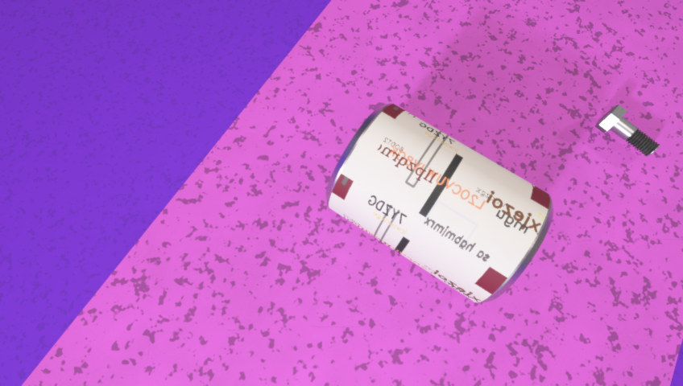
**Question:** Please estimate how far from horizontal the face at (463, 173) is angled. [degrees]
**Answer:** 9 deg

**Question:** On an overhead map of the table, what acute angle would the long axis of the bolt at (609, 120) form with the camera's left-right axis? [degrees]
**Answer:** 45 deg

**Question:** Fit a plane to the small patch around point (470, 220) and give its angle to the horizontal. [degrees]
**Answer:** 21 deg

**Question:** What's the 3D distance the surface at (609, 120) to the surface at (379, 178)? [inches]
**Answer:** 7.7 inches

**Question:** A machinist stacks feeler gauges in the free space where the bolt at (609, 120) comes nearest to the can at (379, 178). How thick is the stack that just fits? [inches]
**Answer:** 4.0 inches

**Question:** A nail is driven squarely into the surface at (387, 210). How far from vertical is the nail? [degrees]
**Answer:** 51 deg

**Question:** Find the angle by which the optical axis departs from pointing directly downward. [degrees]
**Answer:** 21 deg

